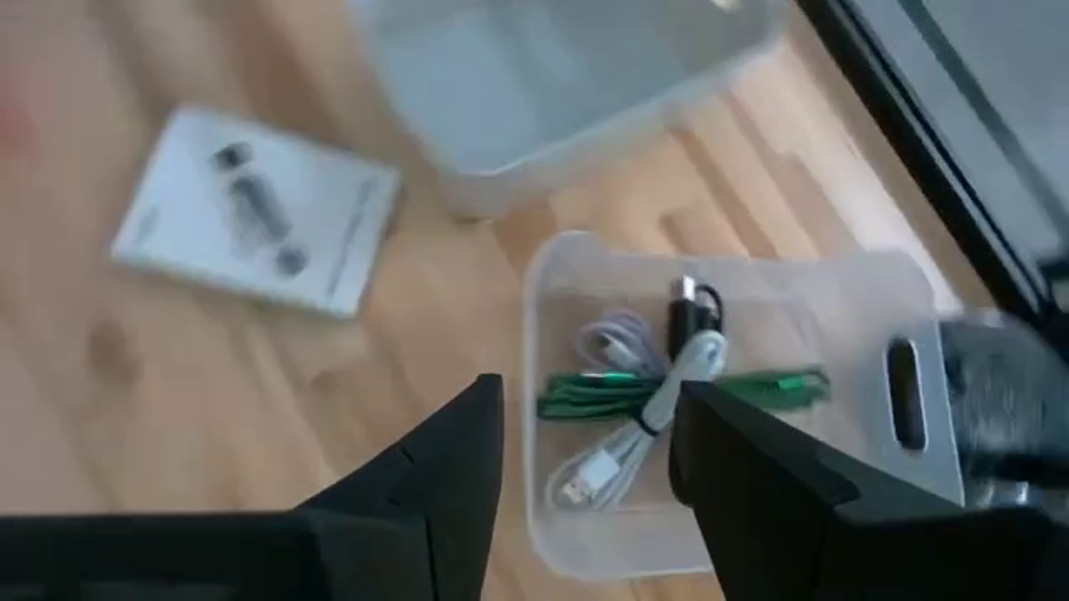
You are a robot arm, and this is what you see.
| distance the grey bin located at 537,84 to the white bin located at 822,311 | 222mm |
| the white card - width | 117mm |
| the white bin located at 822,311 vs the white card nearer camera | the white card |
